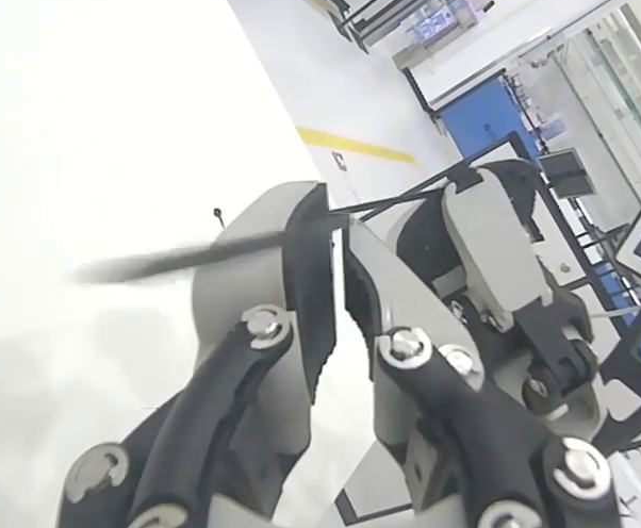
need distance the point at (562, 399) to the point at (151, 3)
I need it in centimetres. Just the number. 45.7
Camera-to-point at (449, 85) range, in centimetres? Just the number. 312.3
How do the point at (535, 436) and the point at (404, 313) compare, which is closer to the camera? point at (535, 436)
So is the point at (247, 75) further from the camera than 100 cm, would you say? no
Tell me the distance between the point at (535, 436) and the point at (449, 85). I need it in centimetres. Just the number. 342.1
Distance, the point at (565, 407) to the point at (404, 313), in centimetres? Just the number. 11.7
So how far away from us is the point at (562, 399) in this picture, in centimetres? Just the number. 17.5
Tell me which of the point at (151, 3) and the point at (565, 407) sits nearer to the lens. point at (565, 407)
